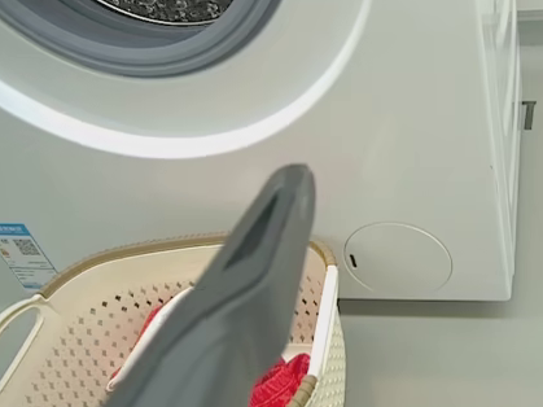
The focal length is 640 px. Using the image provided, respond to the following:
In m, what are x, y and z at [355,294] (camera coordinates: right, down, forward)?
(0.088, 0.095, 0.677)

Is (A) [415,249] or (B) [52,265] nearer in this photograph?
(A) [415,249]

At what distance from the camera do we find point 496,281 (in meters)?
0.607

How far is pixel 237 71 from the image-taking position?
22.22 inches

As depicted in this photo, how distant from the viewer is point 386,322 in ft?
2.250

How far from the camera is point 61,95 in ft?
2.119

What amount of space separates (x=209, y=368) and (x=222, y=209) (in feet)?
1.870

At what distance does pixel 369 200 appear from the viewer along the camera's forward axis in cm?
58.6

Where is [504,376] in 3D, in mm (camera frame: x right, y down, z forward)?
(220, 166, 588)

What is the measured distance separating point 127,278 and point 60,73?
20.3 cm

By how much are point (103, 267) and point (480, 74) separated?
1.328ft

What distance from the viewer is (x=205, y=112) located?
1.971 feet

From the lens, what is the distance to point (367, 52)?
1.606ft

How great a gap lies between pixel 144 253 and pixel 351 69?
0.937 feet

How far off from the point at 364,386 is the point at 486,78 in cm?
32.7

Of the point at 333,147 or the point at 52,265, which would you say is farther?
the point at 52,265

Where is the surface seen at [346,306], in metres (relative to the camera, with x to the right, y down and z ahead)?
(0.084, 0.114, 0.722)

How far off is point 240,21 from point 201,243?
0.224 metres

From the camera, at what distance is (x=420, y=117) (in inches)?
20.14

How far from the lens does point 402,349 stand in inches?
25.66
